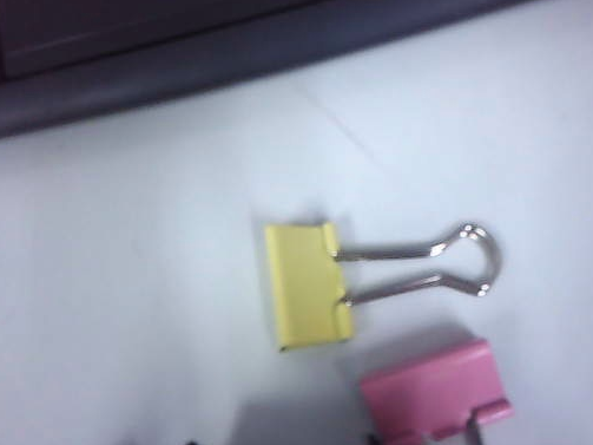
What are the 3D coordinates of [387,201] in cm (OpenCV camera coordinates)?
(1.9, -0.4, 10.9)

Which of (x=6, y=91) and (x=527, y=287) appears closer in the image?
(x=527, y=287)

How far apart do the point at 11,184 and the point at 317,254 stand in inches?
3.02

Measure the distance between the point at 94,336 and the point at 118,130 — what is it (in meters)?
0.047

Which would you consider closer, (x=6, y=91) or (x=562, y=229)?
(x=562, y=229)

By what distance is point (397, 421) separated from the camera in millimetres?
92

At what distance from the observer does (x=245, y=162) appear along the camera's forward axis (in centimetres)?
12.0

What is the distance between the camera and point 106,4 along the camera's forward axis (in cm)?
11.4

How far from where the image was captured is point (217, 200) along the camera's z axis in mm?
119

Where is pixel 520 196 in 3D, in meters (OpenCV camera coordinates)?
(0.044, -0.005, 0.104)

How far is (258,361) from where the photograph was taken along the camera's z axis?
0.106 meters

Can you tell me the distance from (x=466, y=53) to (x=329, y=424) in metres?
0.082

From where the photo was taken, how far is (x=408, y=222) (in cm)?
10.7

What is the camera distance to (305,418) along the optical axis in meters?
0.101

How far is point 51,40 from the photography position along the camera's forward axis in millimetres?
117

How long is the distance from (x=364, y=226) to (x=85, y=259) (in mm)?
62

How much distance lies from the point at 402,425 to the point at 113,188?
81 millimetres

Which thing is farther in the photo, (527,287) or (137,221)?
(137,221)

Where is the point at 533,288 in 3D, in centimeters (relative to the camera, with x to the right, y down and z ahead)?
(4.5, 1.2, 9.8)

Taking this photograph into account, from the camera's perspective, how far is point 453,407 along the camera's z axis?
0.092 metres

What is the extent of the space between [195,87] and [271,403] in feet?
0.232
